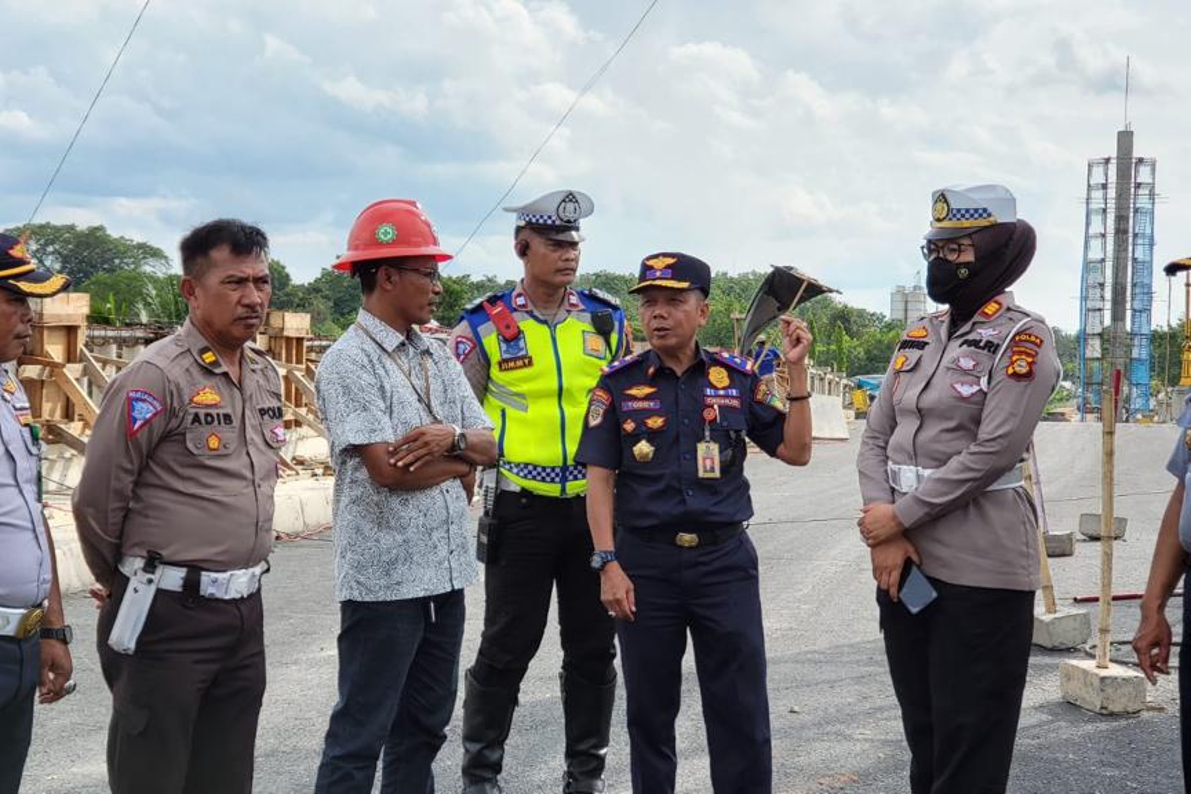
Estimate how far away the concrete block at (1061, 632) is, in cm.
694.9
